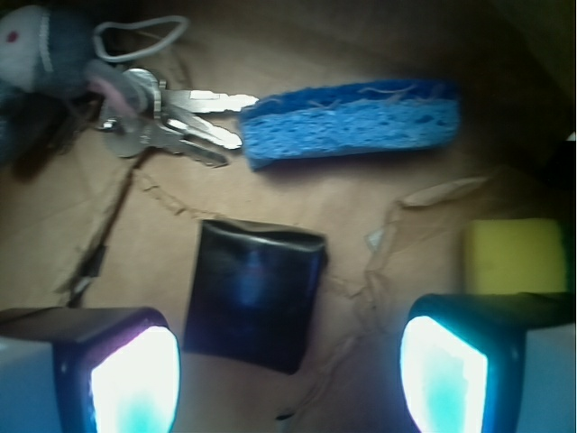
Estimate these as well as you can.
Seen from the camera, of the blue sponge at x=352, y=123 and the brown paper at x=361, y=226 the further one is the brown paper.
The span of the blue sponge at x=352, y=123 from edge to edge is 2.1 centimetres.
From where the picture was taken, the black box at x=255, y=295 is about 9.2 centimetres away.
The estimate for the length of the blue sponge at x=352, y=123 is 6.7 centimetres.
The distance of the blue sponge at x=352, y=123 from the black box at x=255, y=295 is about 6.0 centimetres.
